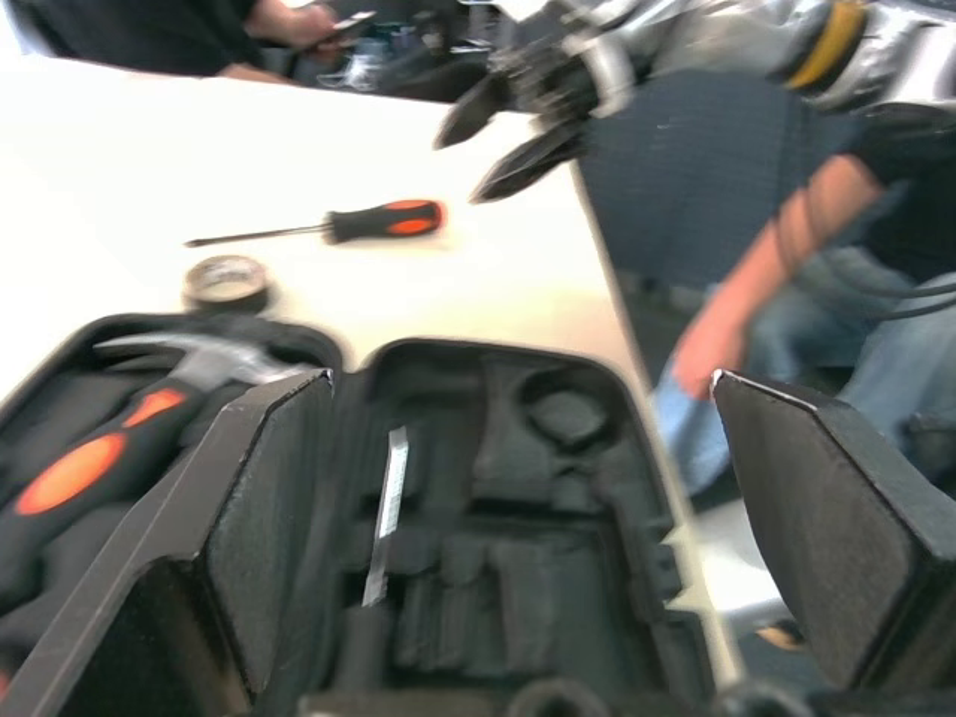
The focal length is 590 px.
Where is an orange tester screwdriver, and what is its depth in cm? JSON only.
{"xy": [413, 217], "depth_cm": 43.3}
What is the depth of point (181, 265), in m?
0.37
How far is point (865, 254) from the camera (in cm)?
89.1
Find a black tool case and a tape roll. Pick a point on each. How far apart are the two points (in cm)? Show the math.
Black tool case: at (532, 568), depth ≈ 23.1 cm
Tape roll: at (230, 283), depth ≈ 35.9 cm
Gap across the image ≈ 21.4 cm
Depth gap = 35.9 − 23.1 = 12.8 cm
Distance = √(gap across the image² + depth gap²) = √(21.4² + 12.8²) = 24.9 cm
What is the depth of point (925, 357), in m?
0.66
